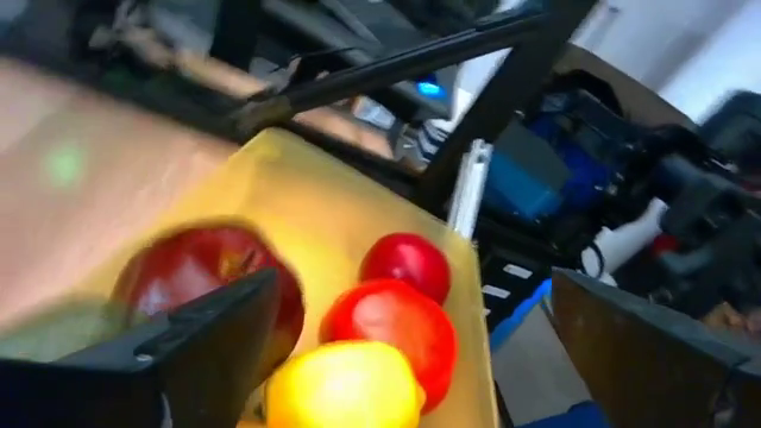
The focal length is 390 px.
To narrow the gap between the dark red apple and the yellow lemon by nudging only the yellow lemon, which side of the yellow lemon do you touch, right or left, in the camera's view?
Right
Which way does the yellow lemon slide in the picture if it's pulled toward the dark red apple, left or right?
Left
